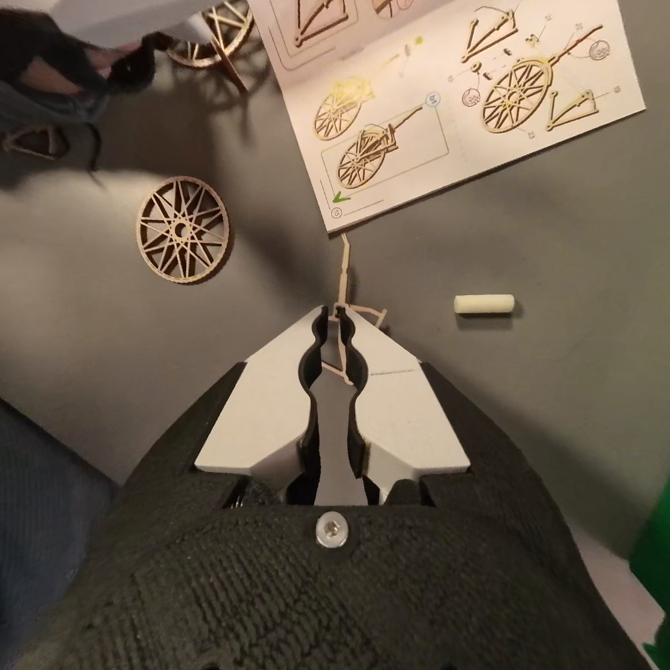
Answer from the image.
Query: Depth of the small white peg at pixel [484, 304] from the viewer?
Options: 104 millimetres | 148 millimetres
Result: 148 millimetres
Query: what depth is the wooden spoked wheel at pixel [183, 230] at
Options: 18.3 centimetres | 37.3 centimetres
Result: 18.3 centimetres
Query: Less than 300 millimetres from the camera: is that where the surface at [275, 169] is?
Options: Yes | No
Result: Yes
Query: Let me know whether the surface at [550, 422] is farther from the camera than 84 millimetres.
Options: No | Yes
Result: Yes
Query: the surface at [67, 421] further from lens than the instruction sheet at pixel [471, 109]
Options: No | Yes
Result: Yes
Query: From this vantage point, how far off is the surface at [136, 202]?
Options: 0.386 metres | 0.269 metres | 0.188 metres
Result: 0.188 metres
